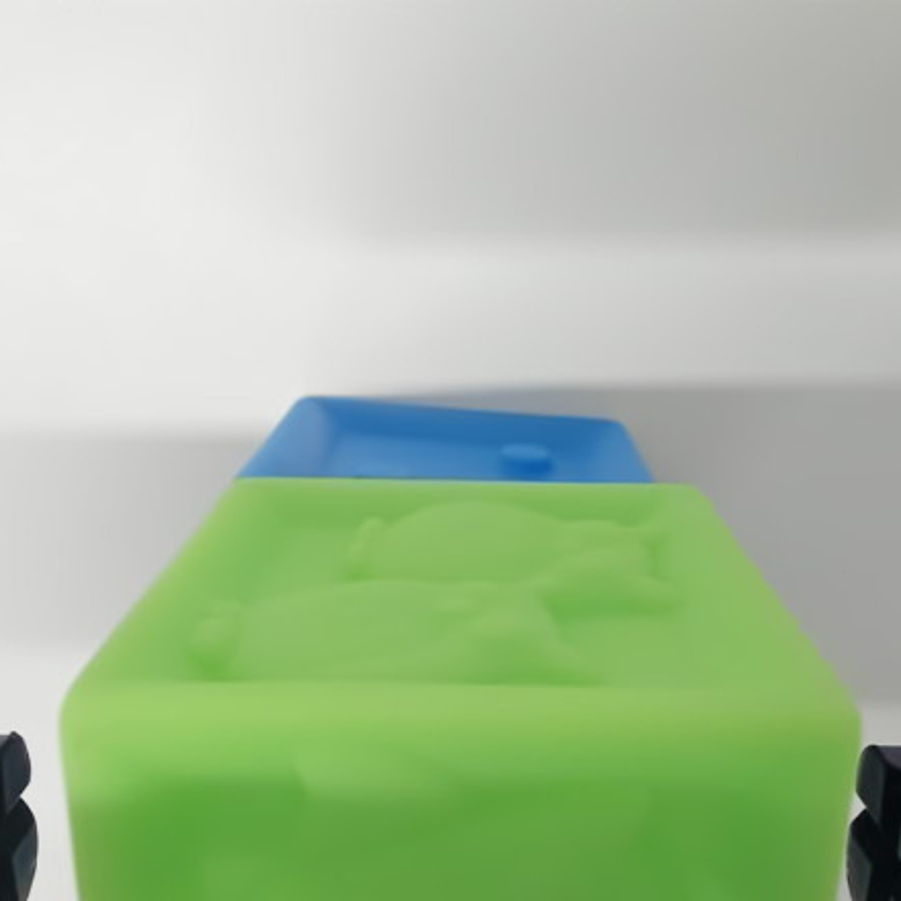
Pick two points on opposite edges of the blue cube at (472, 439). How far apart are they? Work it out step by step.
Physical span ≈ 5.6 cm
Edges: (270, 436), (632, 443)
Span in pixels = √((632 - 270)² + (443 - 436)²) = 362 px
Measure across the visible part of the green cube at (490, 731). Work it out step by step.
Physical span ≈ 5.3 cm
Edges: (64, 731), (856, 731)
Span in pixels = 856 - 64 = 792 px
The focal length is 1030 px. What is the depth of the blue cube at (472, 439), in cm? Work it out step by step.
Distance from the camera = focal length × physical span / span in pixels = 1030 × 5.6 / 362 = 15.9 cm
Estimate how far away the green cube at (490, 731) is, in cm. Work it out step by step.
Distance from the camera = focal length × physical span / span in pixels = 1030 × 5.3 / 792 = 6.9 cm
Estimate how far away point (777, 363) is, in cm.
16.6
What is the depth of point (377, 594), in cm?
8.4
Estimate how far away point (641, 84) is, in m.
0.154
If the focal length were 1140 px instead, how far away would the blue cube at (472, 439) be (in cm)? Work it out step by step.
Distance from the camera = focal length × physical span / span in pixels = 1140 × 5.6 / 362 = 17.6 cm
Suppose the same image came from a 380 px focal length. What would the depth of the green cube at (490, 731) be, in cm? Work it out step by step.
Distance from the camera = focal length × physical span / span in pixels = 380 × 5.3 / 792 = 2.5 cm
